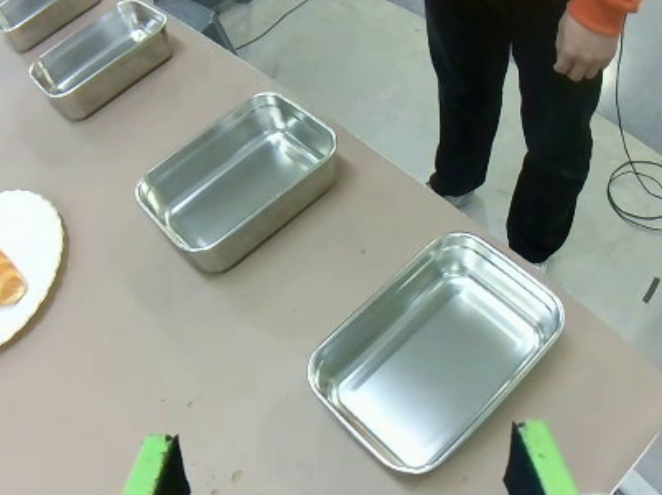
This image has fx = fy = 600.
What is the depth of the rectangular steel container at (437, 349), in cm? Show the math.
Real span ≈ 18.5 cm
Edge pixels: (351, 433), (518, 267)
Apparent span = √((518 − 351)² + (433 − 267)²) = 235 px
Depth = focal length × real span ÷ apparent span = 600 × 18.5 ÷ 235 = 47.2 cm
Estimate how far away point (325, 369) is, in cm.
45.3
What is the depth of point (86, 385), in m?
0.52
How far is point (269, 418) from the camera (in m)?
0.48
